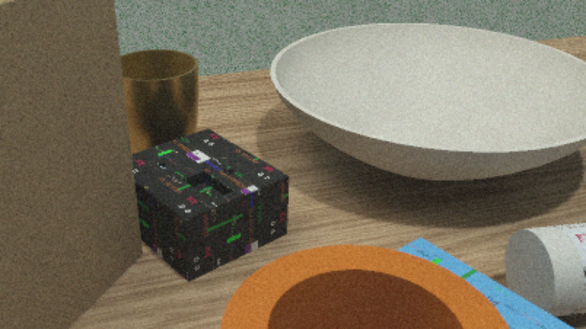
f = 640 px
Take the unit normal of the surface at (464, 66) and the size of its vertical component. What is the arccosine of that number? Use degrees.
41 deg
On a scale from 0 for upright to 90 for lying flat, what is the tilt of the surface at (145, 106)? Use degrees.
3 deg
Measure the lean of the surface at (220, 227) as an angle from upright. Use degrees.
0 deg
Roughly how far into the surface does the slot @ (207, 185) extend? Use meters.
0.007 meters
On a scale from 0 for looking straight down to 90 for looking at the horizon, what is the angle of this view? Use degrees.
61 deg
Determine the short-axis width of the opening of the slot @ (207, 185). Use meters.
0.015 meters
